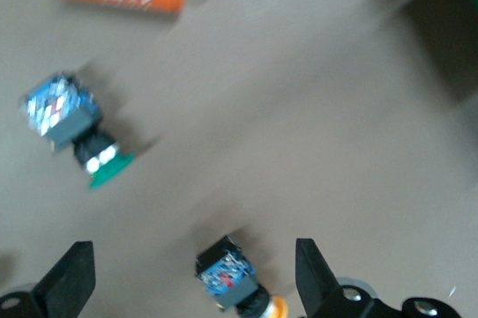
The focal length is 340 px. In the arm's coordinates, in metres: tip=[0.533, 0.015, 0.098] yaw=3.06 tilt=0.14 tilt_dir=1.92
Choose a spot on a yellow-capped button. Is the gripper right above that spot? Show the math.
Yellow-capped button: pixel (238, 287)
Going straight down, the gripper lands at: (197, 168)
Gap right in the picture ≈ 0.028 m
Gap up in the picture ≈ -0.086 m
Picture right, in the arm's axes = (cos(yaw), sin(yaw)) = (cos(3.06), sin(3.06)) = (-0.997, 0.082)
Picture up, in the arm's axes = (-sin(yaw), cos(yaw)) = (-0.082, -0.997)
Move = gap right * picture right + gap up * picture up = 0.028 * (-0.997, 0.082) + (-0.086) * (-0.082, -0.997) = (-0.021, 0.088) m
Target = tip + move = (0.533, 0.015) + (-0.021, 0.088) = (0.512, 0.103) m
Distance to move = sqrt((-0.021)^2 + 0.088^2) = 0.090 m
Lined up (within 0.02 m)? 0.090 >= 0.02, so no
